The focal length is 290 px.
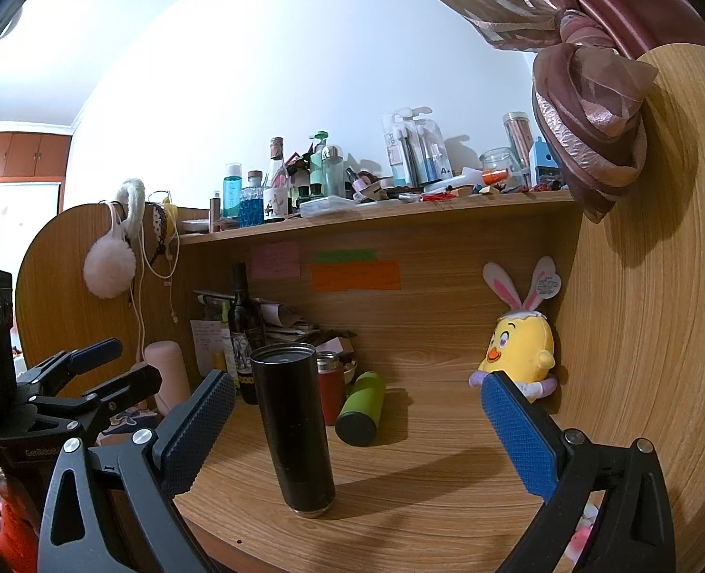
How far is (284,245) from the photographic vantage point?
2.357ft

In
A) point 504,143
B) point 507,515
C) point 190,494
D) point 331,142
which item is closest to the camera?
point 507,515

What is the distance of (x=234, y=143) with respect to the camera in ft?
2.478

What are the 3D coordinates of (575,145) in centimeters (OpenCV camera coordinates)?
(16.3, -10.4, 14.9)

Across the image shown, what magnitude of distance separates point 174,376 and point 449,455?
512 millimetres

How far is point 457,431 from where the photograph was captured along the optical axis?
425 mm

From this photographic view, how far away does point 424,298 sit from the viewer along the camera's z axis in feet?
2.025

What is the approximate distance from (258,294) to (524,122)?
753 mm

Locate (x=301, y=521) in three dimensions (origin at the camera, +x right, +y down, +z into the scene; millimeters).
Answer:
(-62, 276, 259)

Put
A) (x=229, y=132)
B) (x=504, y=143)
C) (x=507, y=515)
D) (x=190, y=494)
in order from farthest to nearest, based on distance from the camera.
(x=229, y=132) > (x=504, y=143) > (x=190, y=494) > (x=507, y=515)

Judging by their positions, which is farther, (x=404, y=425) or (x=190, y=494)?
(x=404, y=425)

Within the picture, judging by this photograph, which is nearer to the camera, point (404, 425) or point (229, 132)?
point (404, 425)

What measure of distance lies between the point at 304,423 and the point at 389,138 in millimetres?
544

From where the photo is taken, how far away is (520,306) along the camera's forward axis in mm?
496

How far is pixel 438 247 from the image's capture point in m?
0.592

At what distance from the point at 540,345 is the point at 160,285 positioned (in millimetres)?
756

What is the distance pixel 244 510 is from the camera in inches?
10.57

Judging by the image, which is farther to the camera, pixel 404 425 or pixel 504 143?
pixel 504 143

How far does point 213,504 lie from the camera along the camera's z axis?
27.2 cm

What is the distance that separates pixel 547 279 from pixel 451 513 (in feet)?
1.383

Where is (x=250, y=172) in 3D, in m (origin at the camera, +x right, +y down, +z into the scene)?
(-0.203, -0.226, 0.527)

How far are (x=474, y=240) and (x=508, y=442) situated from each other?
542 millimetres

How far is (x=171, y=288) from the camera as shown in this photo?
1.908 ft
